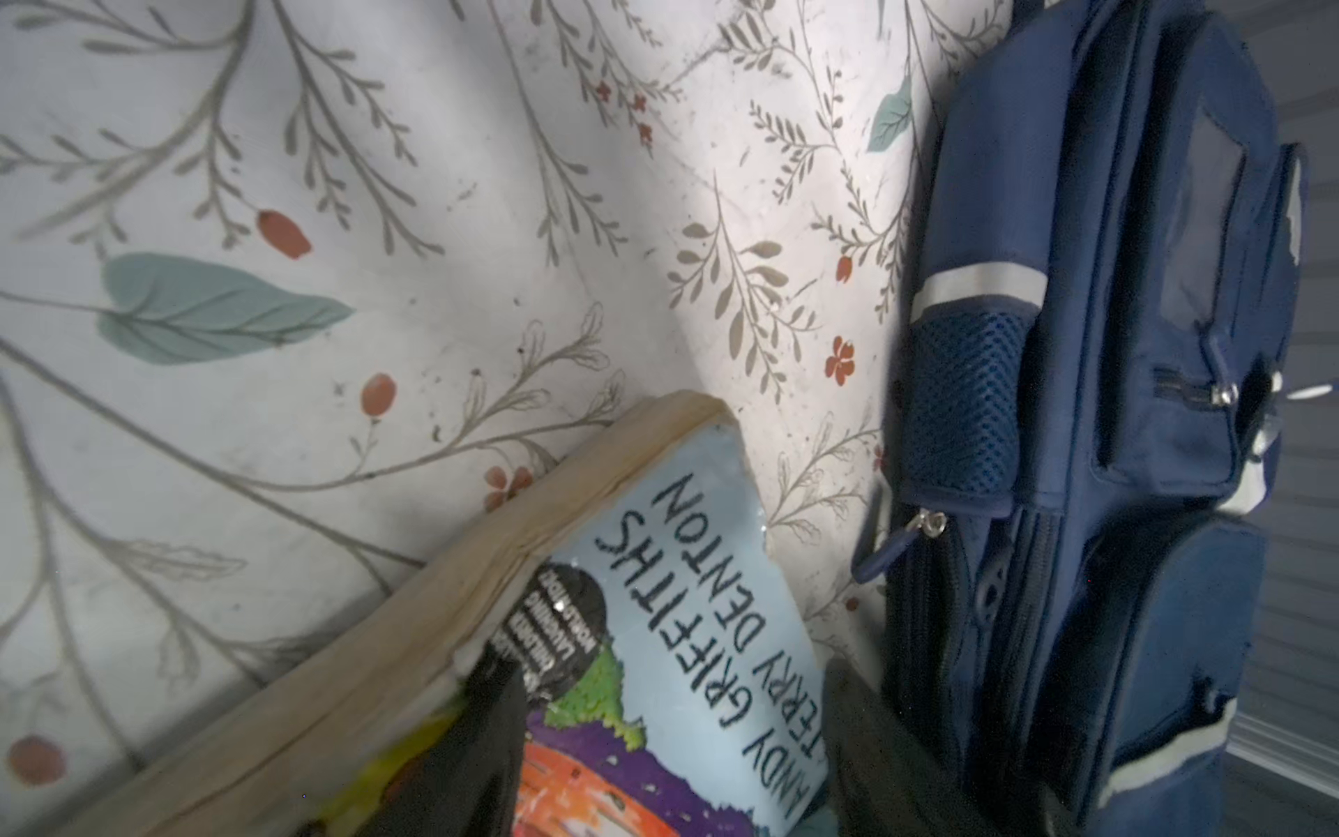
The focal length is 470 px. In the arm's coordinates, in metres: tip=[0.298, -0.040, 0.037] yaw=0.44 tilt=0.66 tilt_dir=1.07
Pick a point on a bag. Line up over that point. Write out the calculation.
Bag: at (1104, 303)
Where the gripper would land: (637, 659)
Offset right in the image ≈ 0.182 m
Offset up in the image ≈ 0.082 m
Image right, in the arm's axes = (cos(yaw), sin(yaw)) = (cos(0.44), sin(0.44)) = (0.905, 0.426)
Image up, in the arm's axes = (-sin(yaw), cos(yaw)) = (-0.426, 0.905)
Move = offset right × image right + offset up × image up = 0.182 × (0.905, 0.426) + 0.082 × (-0.426, 0.905) = (0.130, 0.152) m
Target = tip + move = (0.298, -0.040) + (0.130, 0.152) = (0.428, 0.112) m
Distance to move = √(0.130² + 0.152²) = 0.200 m
Lined up before moving (within 0.02 m)? 0.200 ≥ 0.02, so no
